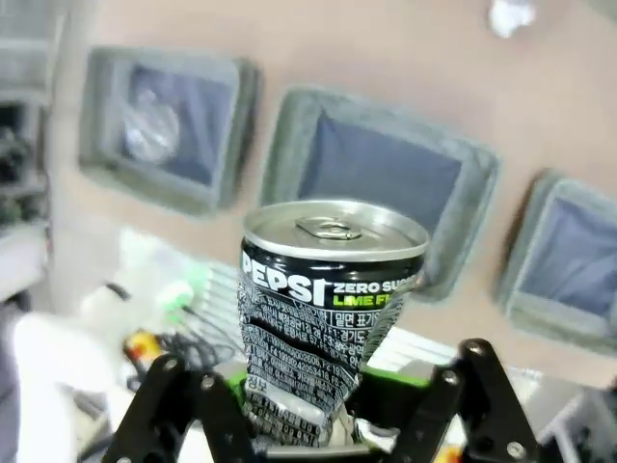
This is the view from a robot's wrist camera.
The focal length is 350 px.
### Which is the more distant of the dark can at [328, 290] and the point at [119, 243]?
Looks like the point at [119, 243].

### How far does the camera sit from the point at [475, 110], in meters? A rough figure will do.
The depth is 0.42 meters.

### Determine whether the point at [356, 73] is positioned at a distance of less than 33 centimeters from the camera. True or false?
false

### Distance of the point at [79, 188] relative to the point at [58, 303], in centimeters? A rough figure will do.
219 centimeters or so.

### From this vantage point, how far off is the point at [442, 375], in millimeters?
Around 96 millimeters.

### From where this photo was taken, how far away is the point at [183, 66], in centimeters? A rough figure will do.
Roughly 48 centimeters.

